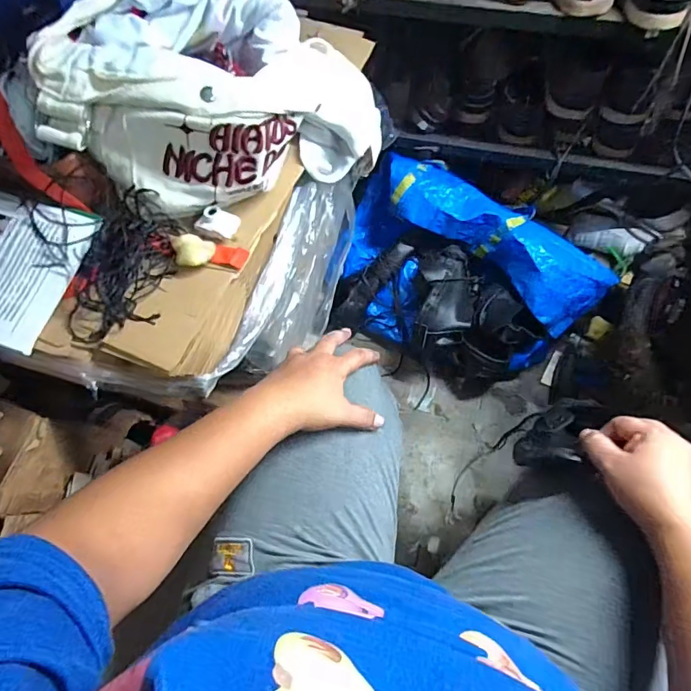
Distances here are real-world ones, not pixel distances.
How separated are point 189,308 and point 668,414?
23.00 inches

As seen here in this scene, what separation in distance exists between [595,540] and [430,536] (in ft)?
1.434

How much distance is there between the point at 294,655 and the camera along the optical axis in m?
0.206

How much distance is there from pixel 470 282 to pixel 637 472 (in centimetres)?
53.2

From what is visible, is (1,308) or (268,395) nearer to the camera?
(268,395)

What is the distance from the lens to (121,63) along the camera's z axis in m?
0.412

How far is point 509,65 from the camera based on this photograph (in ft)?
2.472

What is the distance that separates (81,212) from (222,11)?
25.3 cm

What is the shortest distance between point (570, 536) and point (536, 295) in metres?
0.479

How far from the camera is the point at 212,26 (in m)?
0.452

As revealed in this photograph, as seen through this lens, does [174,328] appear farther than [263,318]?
No

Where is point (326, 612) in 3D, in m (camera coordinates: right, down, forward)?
(-0.011, 0.153, 0.263)

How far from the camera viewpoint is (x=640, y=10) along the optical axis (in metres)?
0.559

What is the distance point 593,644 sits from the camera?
36.3 cm

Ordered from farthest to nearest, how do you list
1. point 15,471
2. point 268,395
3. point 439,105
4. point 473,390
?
point 473,390, point 439,105, point 15,471, point 268,395

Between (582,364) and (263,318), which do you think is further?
(582,364)

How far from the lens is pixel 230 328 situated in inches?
19.40

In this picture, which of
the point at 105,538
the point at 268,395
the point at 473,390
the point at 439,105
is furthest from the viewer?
the point at 473,390

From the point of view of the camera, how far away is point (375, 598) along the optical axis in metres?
0.298

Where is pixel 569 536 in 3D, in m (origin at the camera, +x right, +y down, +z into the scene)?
(0.196, 0.168, 0.410)

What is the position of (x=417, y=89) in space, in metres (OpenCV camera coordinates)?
(0.125, -0.447, 0.791)

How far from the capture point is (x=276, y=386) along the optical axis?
15.93 inches

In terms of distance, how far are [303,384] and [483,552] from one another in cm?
25.3
